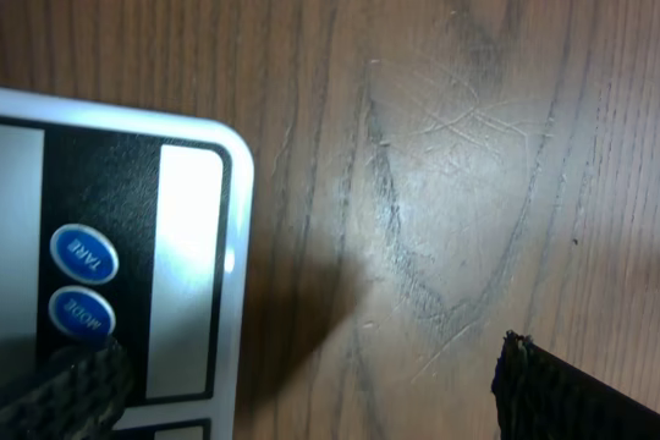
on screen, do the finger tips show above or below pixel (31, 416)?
In the picture, the finger tips are above pixel (31, 416).
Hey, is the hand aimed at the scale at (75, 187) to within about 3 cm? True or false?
false
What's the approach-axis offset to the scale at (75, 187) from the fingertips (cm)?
Still 1 cm.
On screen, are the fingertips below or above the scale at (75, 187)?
The fingertips appear below the scale at (75, 187) in the picture.
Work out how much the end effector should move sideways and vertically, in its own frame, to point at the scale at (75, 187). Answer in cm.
Move the gripper 5 cm left and 4 cm up.
